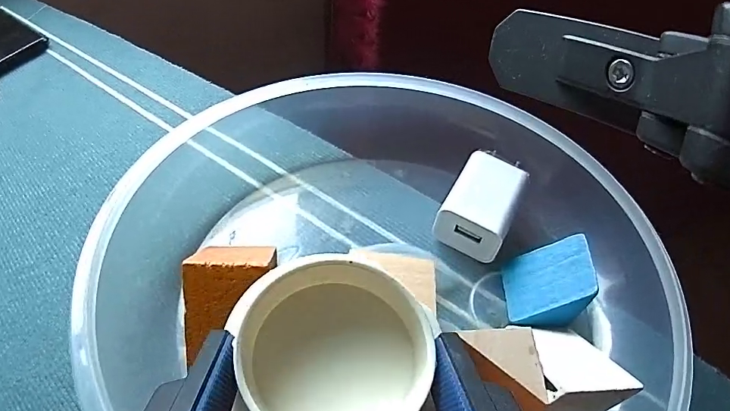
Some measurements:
[request] Determine the physical width of the white charger cube @ (475, 217). Round it.
[reply] 3 centimeters.
[request] Where along the depth axis is the bowl @ (323, 162), counting from the camera? Round it.
[reply] 23 centimeters.
[request] Does the cream cup @ (332, 343) or the white charger cube @ (475, 217) sit farther from the camera?
[reply] The white charger cube.
